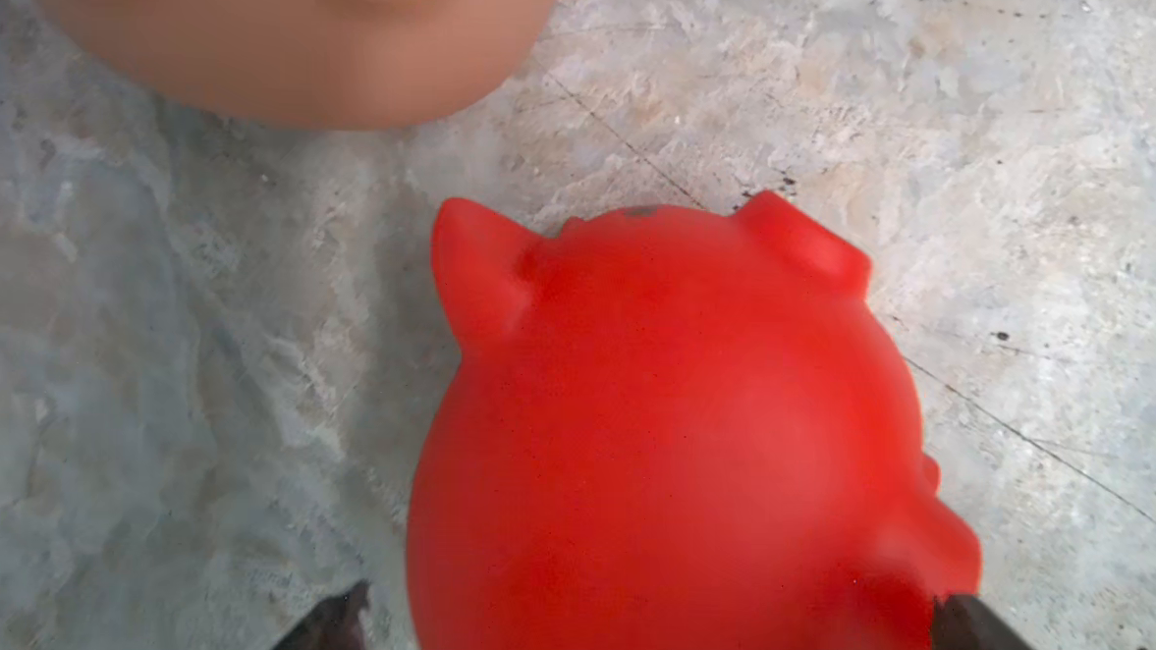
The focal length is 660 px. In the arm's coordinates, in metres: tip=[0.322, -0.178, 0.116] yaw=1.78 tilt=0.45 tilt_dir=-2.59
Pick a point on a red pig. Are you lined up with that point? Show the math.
Red pig: pixel (687, 537)
Where the gripper would land: (659, 557)
Gap right in the image ≈ 0.005 m
Gap up in the image ≈ 0.003 m
Image right, in the arm's axes = (cos(yaw), sin(yaw)) = (cos(1.78), sin(1.78)) = (-0.208, 0.978)
Image up, in the arm's axes = (-sin(yaw), cos(yaw)) = (-0.978, -0.208)
Move = gap right * image right + gap up * image up = 0.005 * (-0.208, 0.978) + 0.003 * (-0.978, -0.208) = (-0.004, 0.004) m
Goal = tip + move = (0.322, -0.178) + (-0.004, 0.004) = (0.318, -0.174) m
Distance to move = sqrt((-0.004)^2 + 0.004^2) = 0.006 m
Lined up (within 0.02 m)? 0.006 < 0.02, so yes
